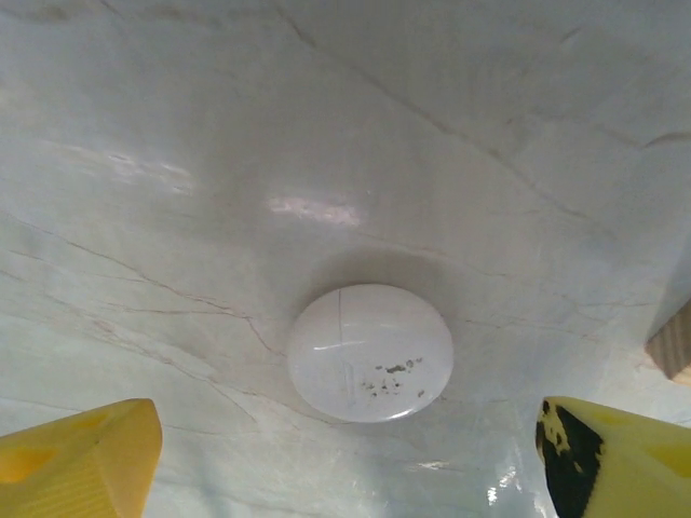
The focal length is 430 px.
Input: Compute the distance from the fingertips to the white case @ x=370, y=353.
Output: Distance from the claw tips to the white case is estimated at 27 mm.
